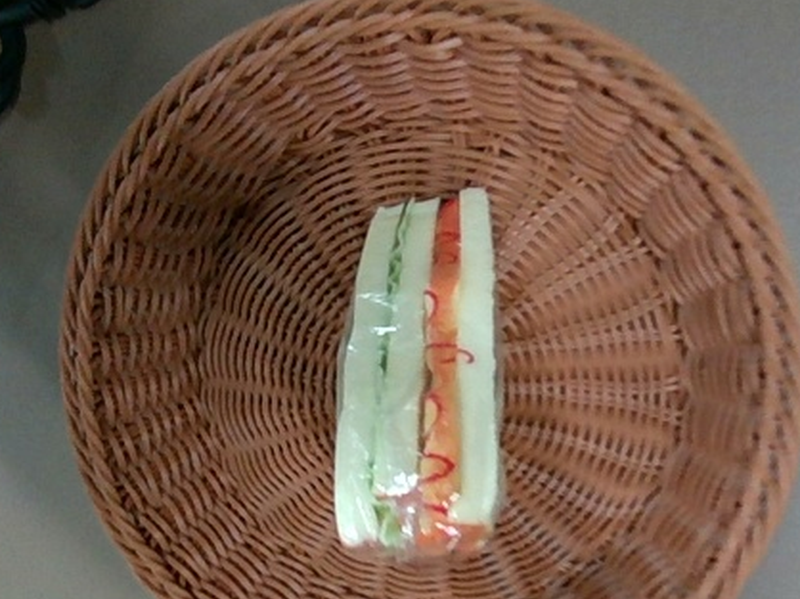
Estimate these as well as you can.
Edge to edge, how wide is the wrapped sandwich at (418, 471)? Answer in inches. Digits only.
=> 2.0
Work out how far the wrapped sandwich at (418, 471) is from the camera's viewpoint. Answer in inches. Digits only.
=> 8.6
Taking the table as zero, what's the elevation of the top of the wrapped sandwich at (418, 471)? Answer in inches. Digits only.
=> 5.1
